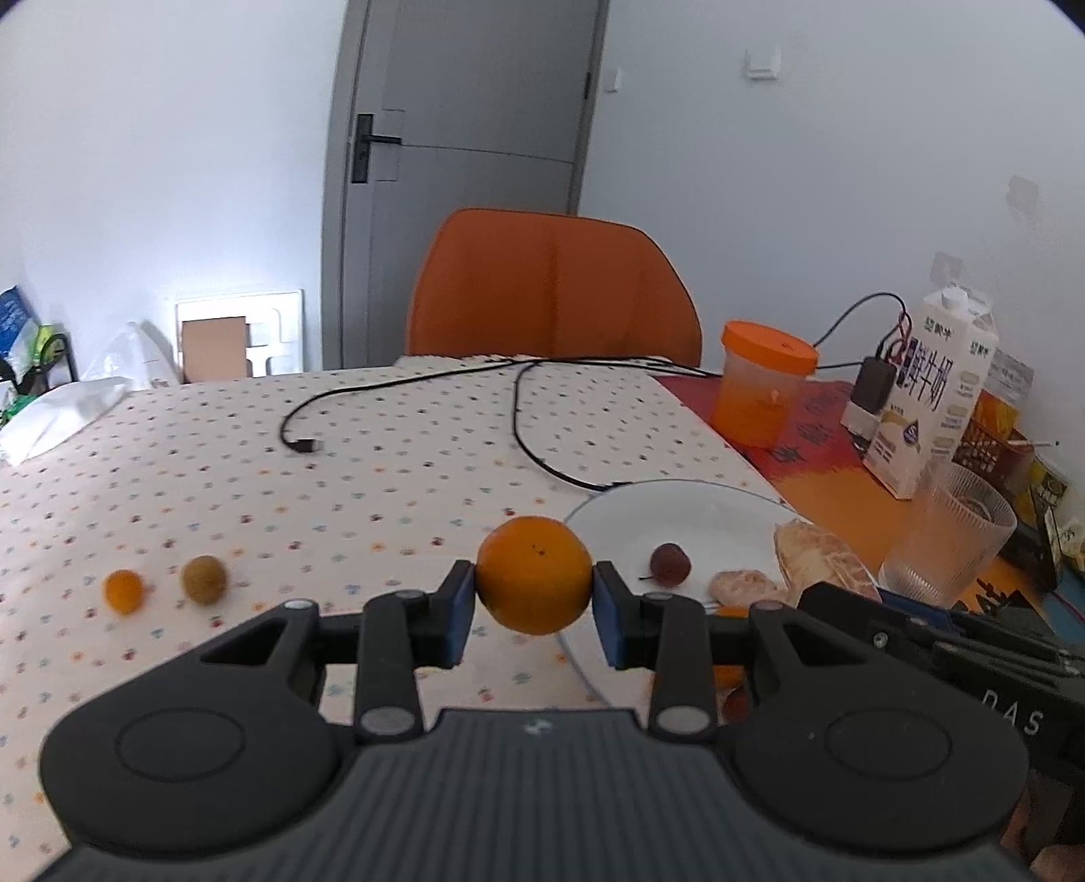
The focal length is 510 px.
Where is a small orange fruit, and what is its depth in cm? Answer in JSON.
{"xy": [533, 570], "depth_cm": 13.1}
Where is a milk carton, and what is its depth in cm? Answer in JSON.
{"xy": [955, 335], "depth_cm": 34.9}
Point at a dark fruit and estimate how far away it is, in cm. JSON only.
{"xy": [668, 564], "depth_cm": 27.9}
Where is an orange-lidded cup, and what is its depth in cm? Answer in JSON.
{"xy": [766, 366], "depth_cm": 43.4}
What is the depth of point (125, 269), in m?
1.182
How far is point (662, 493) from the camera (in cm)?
32.1
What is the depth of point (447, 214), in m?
1.546
